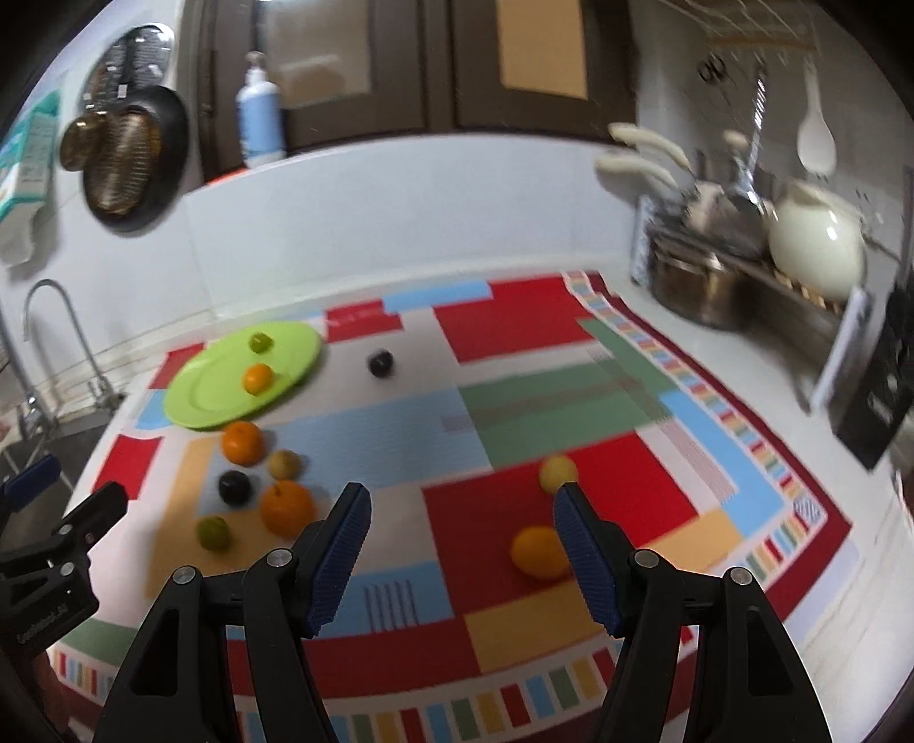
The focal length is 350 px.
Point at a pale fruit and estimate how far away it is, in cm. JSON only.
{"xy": [558, 471], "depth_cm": 22.9}
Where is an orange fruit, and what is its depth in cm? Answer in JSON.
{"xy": [537, 551], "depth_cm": 18.2}
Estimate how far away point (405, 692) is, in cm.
13.5
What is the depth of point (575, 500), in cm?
9.8
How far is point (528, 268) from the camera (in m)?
0.523
